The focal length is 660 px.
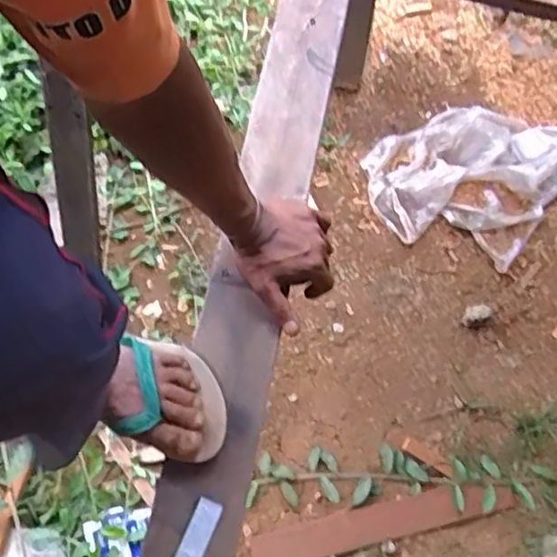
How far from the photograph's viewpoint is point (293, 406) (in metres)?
1.521

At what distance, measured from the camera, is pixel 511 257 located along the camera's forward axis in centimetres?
167.7

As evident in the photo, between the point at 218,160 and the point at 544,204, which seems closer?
the point at 218,160

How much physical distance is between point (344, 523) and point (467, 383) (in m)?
0.437

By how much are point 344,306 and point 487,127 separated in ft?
2.063

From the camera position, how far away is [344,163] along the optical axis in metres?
1.757

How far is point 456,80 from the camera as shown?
1938 mm

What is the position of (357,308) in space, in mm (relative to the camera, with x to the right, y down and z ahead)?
(195, 74, 1630)

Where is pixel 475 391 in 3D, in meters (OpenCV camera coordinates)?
(0.466, 0.269, 1.567)

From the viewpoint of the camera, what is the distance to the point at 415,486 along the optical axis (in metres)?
1.483

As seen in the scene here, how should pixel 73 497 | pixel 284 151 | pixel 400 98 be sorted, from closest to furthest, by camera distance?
pixel 284 151 → pixel 73 497 → pixel 400 98

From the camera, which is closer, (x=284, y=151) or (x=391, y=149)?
(x=284, y=151)

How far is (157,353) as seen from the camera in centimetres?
67.8

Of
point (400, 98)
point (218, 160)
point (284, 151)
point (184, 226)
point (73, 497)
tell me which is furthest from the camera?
point (400, 98)

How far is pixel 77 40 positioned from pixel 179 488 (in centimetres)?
43.0

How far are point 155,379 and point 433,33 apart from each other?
1657mm

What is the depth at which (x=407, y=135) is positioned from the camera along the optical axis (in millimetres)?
1783

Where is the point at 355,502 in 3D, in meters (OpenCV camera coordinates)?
(0.173, 0.501, 1.467)

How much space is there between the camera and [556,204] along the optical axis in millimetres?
1746

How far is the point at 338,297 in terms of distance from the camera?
1618 mm

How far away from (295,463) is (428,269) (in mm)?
588

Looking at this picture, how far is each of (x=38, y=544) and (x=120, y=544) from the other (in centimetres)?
17.7

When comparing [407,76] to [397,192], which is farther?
[407,76]
